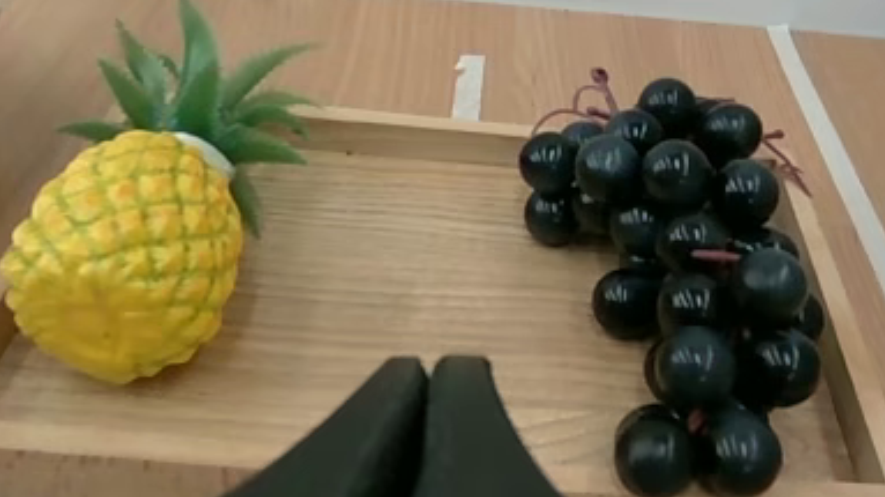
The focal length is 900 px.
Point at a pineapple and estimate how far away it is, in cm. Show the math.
Location: (119, 266)
Edge pixels: (81, 153), (241, 232)
Apparent size = √((241 - 81)² + (232 - 153)²) = 178 px
Actual size ≈ 4.7 cm
Depth = focal length × actual size / apparent size = 900 × 4.7 / 178 = 23.8 cm
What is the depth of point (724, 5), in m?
0.489
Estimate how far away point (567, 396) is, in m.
0.265
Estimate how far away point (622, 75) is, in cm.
43.7
